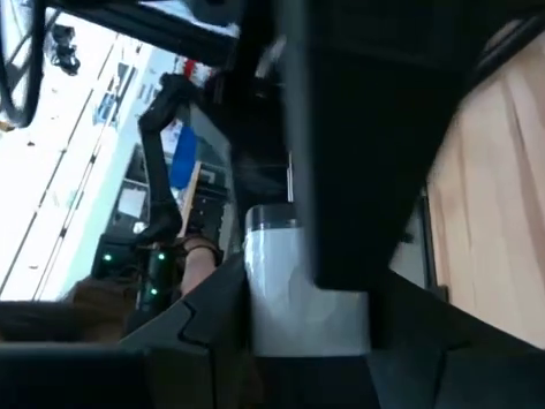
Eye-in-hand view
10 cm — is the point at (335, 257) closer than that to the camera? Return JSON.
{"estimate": true}
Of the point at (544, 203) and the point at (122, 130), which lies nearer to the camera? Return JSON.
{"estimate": "point at (544, 203)"}
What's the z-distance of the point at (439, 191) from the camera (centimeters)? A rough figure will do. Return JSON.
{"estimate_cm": 49}
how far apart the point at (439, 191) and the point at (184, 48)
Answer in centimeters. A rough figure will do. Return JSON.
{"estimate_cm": 38}
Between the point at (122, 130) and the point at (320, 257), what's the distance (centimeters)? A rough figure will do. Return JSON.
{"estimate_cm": 391}
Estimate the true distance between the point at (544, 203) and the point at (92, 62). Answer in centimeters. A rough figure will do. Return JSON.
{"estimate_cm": 411}
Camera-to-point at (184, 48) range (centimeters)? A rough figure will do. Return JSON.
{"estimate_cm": 47}
